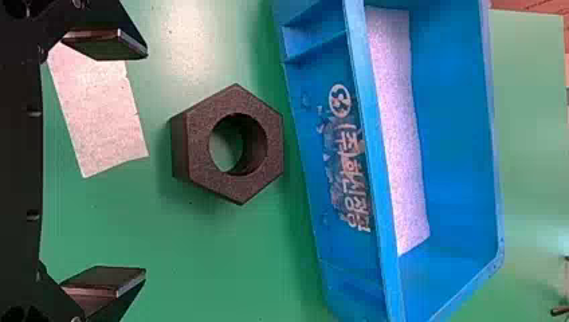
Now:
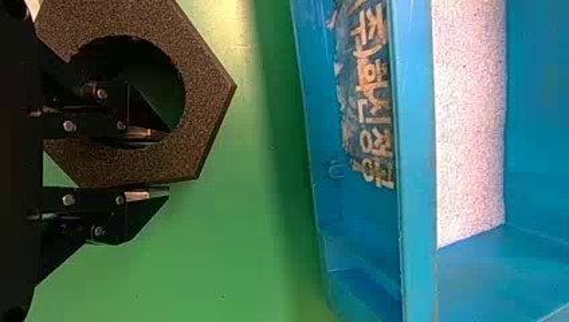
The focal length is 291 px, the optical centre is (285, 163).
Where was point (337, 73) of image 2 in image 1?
[325, 159]
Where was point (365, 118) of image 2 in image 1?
[348, 190]
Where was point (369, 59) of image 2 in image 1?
[349, 158]
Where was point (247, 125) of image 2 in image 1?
[269, 196]
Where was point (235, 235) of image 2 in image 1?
[266, 273]
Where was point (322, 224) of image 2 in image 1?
[322, 256]
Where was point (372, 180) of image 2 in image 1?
[355, 226]
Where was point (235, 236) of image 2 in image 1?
[266, 274]
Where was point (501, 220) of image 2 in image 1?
[428, 234]
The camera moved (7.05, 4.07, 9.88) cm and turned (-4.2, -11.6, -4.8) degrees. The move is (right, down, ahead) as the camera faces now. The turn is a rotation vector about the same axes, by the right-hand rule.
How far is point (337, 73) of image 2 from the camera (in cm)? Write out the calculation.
Same point in image 1: (325, 159)
Lens distortion: small
With the camera's turn undone = (325, 159) rotated by (4.2, 11.6, 4.8) degrees = (389, 143)
Disparity in y = 143 - 73 = 70 px
Pixels from centre = 143 - 163 = -20 px
Depth = (focal length · move down - pixels from centre · move ahead) / disparity = (291 · 4.07 - (-20) · 9.88) / 70 = (1184.37 - (-197.6)) / 70 = 1381.97 / 70 = 19.7 cm
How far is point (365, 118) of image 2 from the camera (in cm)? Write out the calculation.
Same point in image 1: (348, 190)
Lens distortion: small
With the camera's turn undone = (348, 190) rotated by (4.2, 11.6, 4.8) degrees = (411, 178)
Disparity in y = 178 - 118 = 60 px
Pixels from centre = 178 - 163 = 15 px
Depth = (focal length · move down - pixels from centre · move ahead) / disparity = (291 · 4.07 - 15 · 9.88) / 60 = (1184.37 - 148.2) / 60 = 1036.17 / 60 = 17.3 cm
